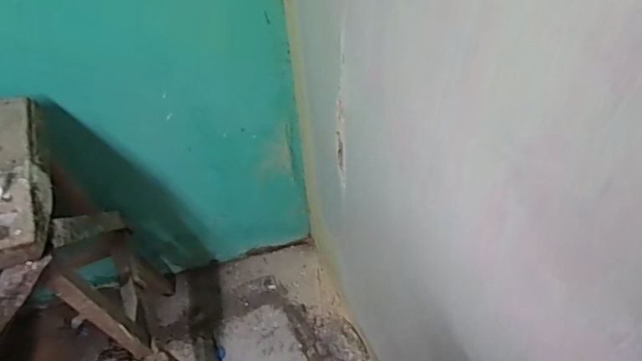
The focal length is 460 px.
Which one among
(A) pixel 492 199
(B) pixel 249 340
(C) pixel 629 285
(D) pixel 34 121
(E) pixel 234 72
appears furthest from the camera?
(B) pixel 249 340

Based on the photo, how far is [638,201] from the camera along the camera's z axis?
0.345 m

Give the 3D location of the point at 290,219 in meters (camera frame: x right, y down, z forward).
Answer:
(-0.102, 0.154, 1.798)

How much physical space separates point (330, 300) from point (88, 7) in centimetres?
117.8

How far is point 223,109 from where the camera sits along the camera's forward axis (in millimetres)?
1375

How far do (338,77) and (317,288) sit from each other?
106.4 cm

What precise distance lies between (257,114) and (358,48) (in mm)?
616

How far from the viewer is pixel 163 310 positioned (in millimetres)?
1781

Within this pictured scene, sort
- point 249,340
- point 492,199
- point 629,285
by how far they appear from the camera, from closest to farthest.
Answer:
point 629,285, point 492,199, point 249,340

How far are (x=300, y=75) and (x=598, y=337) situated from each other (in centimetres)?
102.8

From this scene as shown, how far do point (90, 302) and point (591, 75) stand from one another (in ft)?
3.476

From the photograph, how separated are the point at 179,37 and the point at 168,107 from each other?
0.669 ft

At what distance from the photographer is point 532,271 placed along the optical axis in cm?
51.4

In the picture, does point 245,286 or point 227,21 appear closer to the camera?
point 227,21

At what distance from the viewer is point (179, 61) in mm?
1260

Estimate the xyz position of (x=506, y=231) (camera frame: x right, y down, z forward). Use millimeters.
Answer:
(232, 64, 546)

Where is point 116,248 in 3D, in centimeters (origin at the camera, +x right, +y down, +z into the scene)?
(-58.4, 20.8, 148.0)

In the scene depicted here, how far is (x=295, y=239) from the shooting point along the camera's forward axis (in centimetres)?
193.0

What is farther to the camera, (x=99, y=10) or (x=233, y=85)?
(x=233, y=85)

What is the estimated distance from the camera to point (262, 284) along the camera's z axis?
186.4 centimetres

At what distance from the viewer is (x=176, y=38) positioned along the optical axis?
48.30 inches

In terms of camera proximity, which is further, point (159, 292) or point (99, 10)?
point (159, 292)

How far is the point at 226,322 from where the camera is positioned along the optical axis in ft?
5.796
